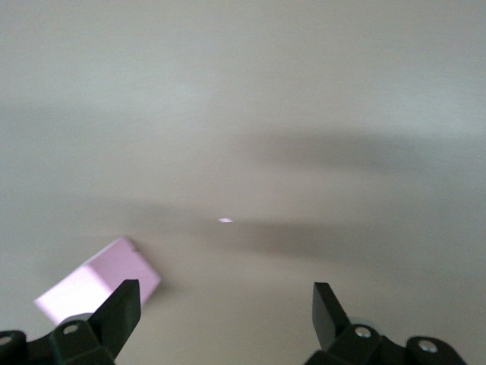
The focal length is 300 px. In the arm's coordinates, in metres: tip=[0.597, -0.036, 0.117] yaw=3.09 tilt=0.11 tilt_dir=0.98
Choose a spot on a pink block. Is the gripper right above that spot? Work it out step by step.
Pink block: pixel (83, 290)
Spot straight below the gripper: (241, 227)
Gap right in the picture ≈ -0.123 m
Gap up in the picture ≈ -0.030 m
Picture right, in the arm's axes = (cos(yaw), sin(yaw)) = (cos(3.09), sin(3.09)) = (-0.999, 0.052)
Picture up, in the arm's axes = (-sin(yaw), cos(yaw)) = (-0.052, -0.999)
Move = gap right × picture right + gap up × picture up = -0.123 × (-0.999, 0.052) + (-0.030) × (-0.052, -0.999) = (0.124, 0.024) m
Target = tip + move = (0.597, -0.036) + (0.124, 0.024) = (0.721, -0.012) m
Distance to move = √(0.124² + 0.024²) = 0.126 m
Lined up (within 0.02 m)? 0.126 ≥ 0.02, so no
